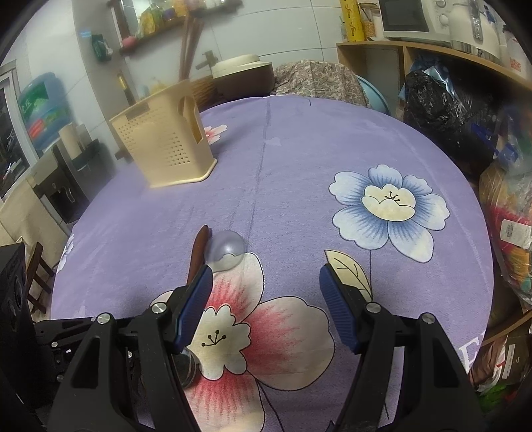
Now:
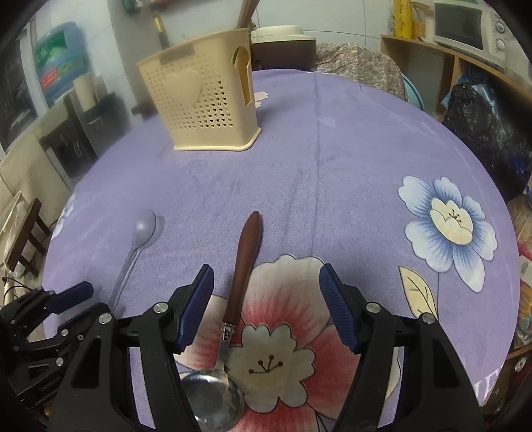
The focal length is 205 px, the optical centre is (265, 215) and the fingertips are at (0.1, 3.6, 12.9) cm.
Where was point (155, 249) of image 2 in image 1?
[136, 266]
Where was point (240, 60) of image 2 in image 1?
[188, 106]
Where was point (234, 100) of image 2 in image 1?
[187, 141]
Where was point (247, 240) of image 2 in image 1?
[198, 247]
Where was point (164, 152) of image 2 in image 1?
[142, 190]
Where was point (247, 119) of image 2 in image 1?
[200, 154]
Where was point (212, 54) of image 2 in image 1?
[162, 108]
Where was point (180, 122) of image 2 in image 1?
[150, 165]
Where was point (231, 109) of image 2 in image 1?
[185, 149]
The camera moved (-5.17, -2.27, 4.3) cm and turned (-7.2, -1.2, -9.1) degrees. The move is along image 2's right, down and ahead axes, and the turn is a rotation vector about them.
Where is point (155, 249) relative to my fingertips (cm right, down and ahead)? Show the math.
In image 1: (136, 266)
Lens distortion: too large to triangulate
Depth ~ 17.0 cm
Right of the camera ~ -10.4 cm
Down from the camera ~ 3.3 cm
Offset = (right, down, depth) - fingertips = (-10.4, 3.3, 17.0) - (0.1, 3.6, 12.9) = (-10.5, -0.3, 4.1) cm
Is that point where the fingertips would close? no
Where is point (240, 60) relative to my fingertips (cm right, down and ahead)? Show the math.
In image 1: (188, 106)
Lens distortion: too large to triangulate
Depth ~ 17.9 cm
Right of the camera ~ -2.8 cm
Down from the camera ~ -17.2 cm
Offset = (right, down, depth) - fingertips = (-2.8, -17.2, 17.9) - (0.1, 3.6, 12.9) = (-2.9, -20.8, 5.0) cm
Is that point where the fingertips would close? no
